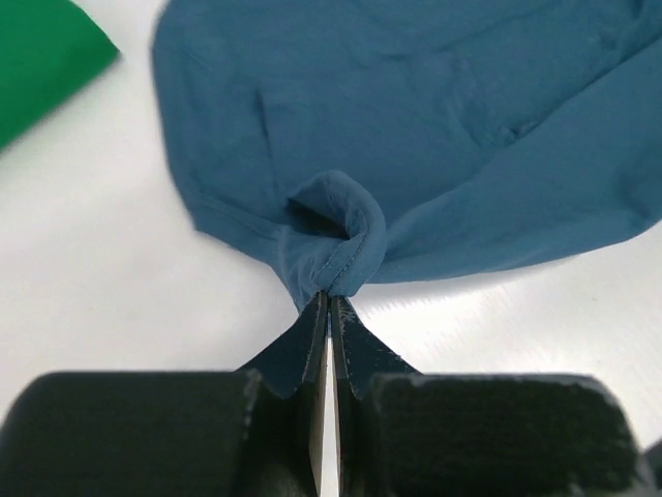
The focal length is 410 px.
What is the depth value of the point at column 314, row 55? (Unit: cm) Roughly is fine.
approximately 33 centimeters

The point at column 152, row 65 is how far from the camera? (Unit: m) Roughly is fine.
approximately 0.33 meters

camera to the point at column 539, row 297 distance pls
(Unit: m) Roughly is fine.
approximately 0.29 meters

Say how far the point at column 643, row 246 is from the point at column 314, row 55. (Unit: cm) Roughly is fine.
approximately 30 centimeters

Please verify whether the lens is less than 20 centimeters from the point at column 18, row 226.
nope

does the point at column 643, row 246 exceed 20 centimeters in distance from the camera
yep

